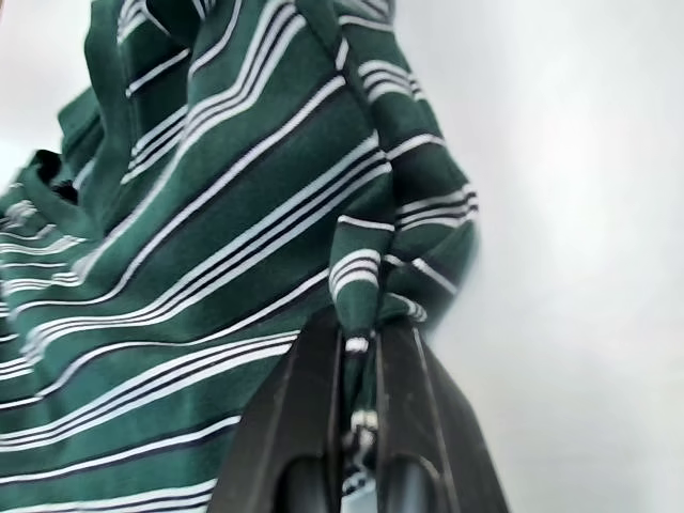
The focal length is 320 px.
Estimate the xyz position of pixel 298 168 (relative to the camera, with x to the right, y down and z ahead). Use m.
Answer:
(-0.014, -0.032, 0.094)

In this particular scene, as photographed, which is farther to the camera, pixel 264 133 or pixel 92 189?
pixel 92 189

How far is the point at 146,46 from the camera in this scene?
0.143 meters

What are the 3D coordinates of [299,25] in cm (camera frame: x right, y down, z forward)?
(-1.3, -7.0, 9.0)

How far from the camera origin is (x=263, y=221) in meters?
0.101

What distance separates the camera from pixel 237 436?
0.057 metres

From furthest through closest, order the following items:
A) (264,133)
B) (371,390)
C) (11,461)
(11,461) → (264,133) → (371,390)

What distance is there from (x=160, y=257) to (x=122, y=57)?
0.103 metres

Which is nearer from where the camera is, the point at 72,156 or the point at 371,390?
the point at 371,390

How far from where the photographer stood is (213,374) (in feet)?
0.337

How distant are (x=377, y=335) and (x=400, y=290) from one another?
18mm

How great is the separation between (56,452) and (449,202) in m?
0.186

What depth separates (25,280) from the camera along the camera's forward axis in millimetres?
171

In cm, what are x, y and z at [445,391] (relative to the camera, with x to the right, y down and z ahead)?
(1.8, 2.1, 6.1)

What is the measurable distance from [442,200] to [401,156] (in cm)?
1.7

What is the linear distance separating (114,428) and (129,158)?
11.3 cm

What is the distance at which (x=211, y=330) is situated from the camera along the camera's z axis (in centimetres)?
11.3

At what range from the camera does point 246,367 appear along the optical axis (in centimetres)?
10.1

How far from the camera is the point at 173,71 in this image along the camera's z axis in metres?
0.139

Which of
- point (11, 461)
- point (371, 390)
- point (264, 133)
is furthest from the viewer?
point (11, 461)

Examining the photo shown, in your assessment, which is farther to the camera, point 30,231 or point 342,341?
point 30,231

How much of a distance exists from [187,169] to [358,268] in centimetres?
7.2

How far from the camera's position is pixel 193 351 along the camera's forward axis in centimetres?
11.1
